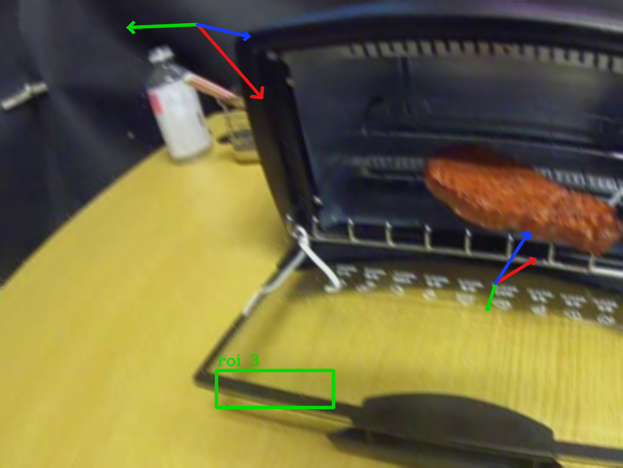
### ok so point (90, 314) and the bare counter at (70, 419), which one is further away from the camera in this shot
point (90, 314)

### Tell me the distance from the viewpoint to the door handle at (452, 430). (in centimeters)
17.0

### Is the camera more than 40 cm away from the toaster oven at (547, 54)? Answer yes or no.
no

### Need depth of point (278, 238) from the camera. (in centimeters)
40.4

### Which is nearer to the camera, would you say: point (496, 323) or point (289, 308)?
point (496, 323)

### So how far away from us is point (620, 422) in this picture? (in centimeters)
17.0

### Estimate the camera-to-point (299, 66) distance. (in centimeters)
24.5

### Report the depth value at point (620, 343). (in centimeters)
21.4

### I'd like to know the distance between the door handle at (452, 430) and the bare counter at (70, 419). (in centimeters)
26.8

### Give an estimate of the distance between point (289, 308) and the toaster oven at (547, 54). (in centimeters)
23.7

